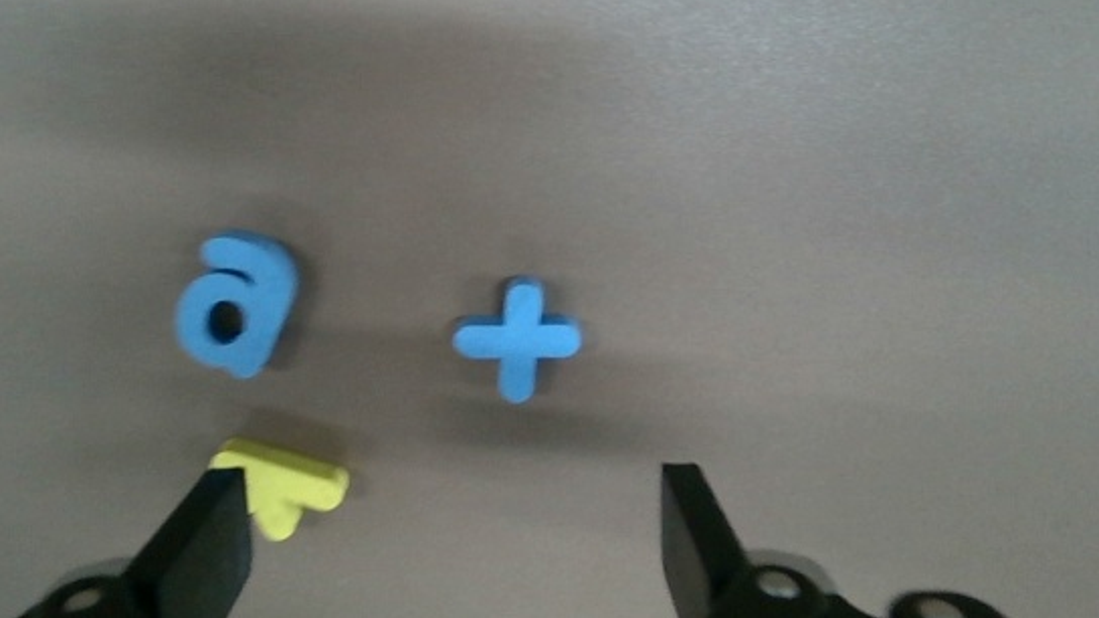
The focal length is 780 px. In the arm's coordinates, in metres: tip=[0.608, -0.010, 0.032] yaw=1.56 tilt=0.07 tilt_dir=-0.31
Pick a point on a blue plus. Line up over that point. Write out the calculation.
Blue plus: pixel (516, 338)
Spot straight below the gripper: (464, 414)
Error right in the picture ≈ 0.014 m
Error up in the picture ≈ 0.023 m
Picture right, in the arm's axes = (cos(yaw), sin(yaw)) = (cos(1.56), sin(1.56)) = (0.011, 1.000)
Picture up, in the arm's axes = (-sin(yaw), cos(yaw)) = (-1.000, 0.011)
Move = error right × picture right + error up × picture up = 0.014 × (0.011, 1.000) + 0.023 × (-1.000, 0.011) = (-0.023, 0.014) m
Target = tip + move = (0.608, -0.010) + (-0.023, 0.014) = (0.585, 0.004) m
Distance to move = √((-0.023)² + 0.014²) = 0.027 m
Lined up before moving (within 0.02 m)? 0.027 ≥ 0.02, so no
